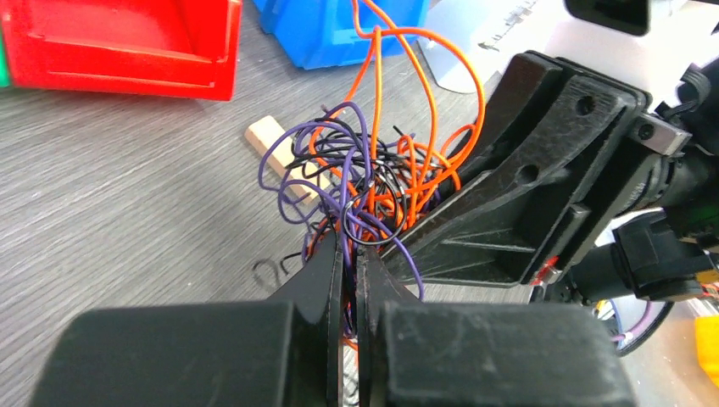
point [186, 253] range from camera (mm): 234
distant one of point [169, 293], point [159, 21]: point [159, 21]
camera range to point [459, 44] (mm): 458
